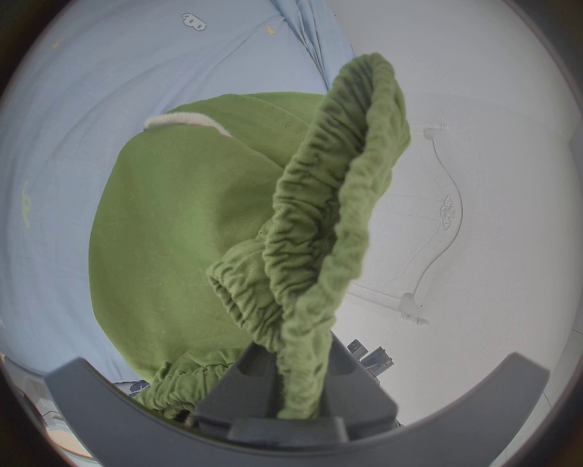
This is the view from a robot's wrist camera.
<question>I need the actual distance from the spot at pixel (376, 300) to the spot at pixel (376, 341), not the on-screen one.</question>
<answer>29.6 cm.</answer>
<question>I need the actual distance from the spot at pixel (409, 349) to the spot at pixel (403, 274), not the on-screen one.</question>
<answer>50.8 cm.</answer>
<question>I need the actual distance from the spot at pixel (392, 200) to the spot at pixel (381, 306), not the on-screen one.</question>
<answer>71.3 cm.</answer>
<question>What depth would a depth sensor at the camera report for the spot at pixel (376, 300)?</question>
<answer>92.1 cm.</answer>
<question>depth of the spot at pixel (376, 341)</question>
<answer>85.7 cm.</answer>
<question>What's the depth of the spot at pixel (403, 274) in this frame?</question>
<answer>85.1 cm.</answer>
